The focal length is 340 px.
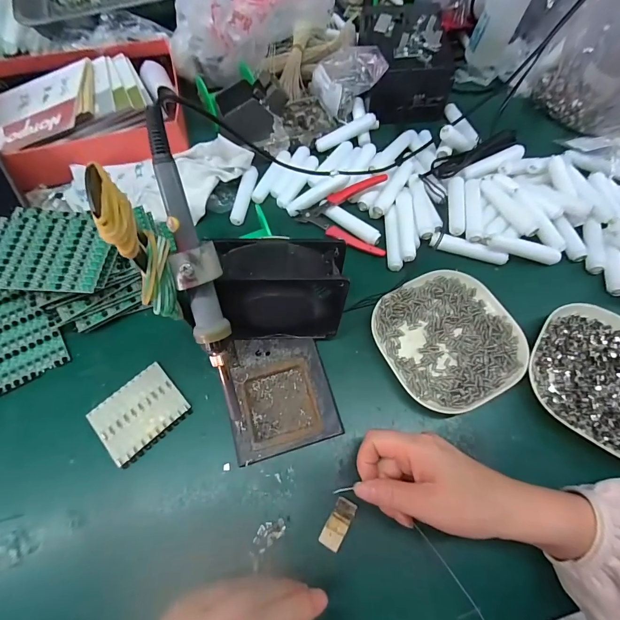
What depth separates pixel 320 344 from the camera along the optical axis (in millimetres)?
364

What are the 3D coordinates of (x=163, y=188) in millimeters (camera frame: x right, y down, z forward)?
(-86, -71, 197)

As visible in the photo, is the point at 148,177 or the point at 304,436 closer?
the point at 304,436

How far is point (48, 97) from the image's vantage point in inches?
18.41

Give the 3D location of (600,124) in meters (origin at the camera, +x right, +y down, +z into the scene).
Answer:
(0.413, -0.263, 0.480)

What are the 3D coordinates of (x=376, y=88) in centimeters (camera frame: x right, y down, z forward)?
(9.1, -30.3, 46.2)

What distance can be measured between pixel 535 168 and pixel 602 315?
0.644ft

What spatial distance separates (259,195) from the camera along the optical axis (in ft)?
1.47

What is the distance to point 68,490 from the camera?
31.0cm

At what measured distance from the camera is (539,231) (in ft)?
1.34

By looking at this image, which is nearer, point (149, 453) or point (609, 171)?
point (149, 453)

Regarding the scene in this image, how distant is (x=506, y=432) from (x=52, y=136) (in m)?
0.63

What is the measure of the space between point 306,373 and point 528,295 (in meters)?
0.28

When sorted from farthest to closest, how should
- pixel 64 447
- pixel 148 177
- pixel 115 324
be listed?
1. pixel 148 177
2. pixel 115 324
3. pixel 64 447

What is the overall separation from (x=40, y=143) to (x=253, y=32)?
1.055 ft

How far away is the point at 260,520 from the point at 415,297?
27.1 centimetres

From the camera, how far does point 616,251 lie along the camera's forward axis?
0.40 metres

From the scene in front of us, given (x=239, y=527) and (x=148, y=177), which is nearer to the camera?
(x=239, y=527)

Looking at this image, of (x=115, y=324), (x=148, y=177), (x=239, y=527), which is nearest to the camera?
(x=239, y=527)

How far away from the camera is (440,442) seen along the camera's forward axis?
0.27 m

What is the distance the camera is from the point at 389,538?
0.28 metres

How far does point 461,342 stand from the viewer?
0.36m

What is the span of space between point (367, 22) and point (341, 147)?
7.44 inches
